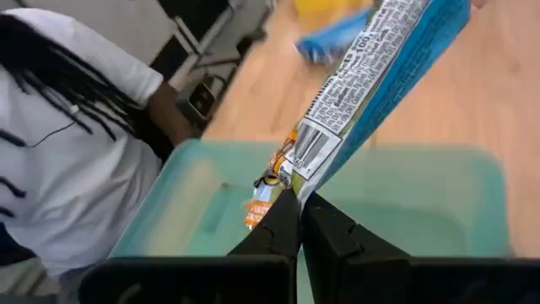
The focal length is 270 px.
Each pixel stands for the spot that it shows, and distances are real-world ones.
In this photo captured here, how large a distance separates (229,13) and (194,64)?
0.702m

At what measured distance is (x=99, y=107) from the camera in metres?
0.451

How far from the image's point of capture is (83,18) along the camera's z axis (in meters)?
1.688

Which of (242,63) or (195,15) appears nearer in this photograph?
(242,63)

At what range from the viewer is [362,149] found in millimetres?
268

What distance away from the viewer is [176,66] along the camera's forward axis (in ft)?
7.454

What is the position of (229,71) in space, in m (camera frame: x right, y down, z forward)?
(-0.075, -0.143, 0.478)

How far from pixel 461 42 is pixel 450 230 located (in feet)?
0.742

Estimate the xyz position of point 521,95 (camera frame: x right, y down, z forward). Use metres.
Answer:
(0.217, -0.050, 0.236)

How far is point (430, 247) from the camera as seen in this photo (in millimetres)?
192

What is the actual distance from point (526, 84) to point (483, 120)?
53mm

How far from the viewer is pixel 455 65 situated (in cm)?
28.7

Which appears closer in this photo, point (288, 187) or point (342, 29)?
point (288, 187)

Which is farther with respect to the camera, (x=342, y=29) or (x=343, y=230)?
(x=342, y=29)

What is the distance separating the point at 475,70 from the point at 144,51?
87.16 inches

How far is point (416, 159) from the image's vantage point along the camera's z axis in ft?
0.782

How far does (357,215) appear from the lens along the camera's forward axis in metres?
0.228
